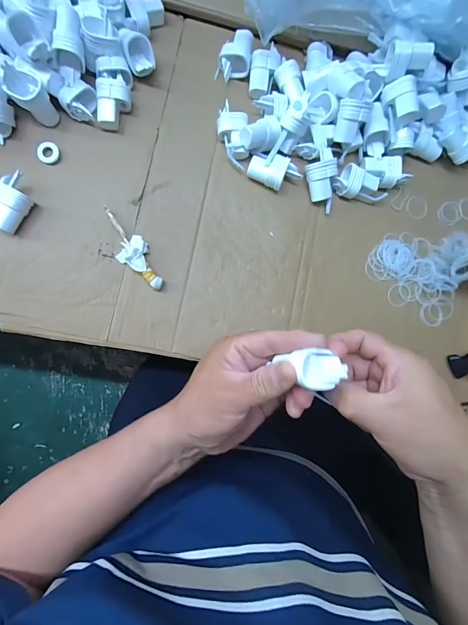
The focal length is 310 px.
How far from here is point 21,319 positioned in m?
0.334

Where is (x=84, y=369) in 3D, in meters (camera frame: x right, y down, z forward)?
(-0.488, 0.184, 1.011)

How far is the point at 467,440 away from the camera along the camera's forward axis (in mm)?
214

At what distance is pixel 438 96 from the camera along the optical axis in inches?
15.18

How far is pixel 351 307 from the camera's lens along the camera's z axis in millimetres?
390

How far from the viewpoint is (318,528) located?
0.291 metres

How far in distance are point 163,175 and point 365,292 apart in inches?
11.24

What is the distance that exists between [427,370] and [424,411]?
1.34 inches

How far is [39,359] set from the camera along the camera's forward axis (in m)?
0.992

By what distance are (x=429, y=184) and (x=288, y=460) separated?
40.0cm

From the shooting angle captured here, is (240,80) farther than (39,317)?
Yes

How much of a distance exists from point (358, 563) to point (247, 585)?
0.311 feet

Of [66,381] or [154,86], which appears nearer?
[154,86]

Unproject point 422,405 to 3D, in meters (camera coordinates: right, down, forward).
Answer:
(0.134, 0.066, 0.222)

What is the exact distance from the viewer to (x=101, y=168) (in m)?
0.352

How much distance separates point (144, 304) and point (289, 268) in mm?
178

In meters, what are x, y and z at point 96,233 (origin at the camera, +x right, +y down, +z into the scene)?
(-0.154, -0.088, 0.347)

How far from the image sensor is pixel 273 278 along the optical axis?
37.7cm

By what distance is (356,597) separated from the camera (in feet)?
0.740

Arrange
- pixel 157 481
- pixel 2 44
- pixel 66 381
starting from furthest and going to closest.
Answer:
pixel 66 381 → pixel 2 44 → pixel 157 481

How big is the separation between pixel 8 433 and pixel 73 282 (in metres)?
0.915

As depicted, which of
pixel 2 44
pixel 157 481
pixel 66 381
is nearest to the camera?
pixel 157 481

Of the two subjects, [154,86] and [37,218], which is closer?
[37,218]
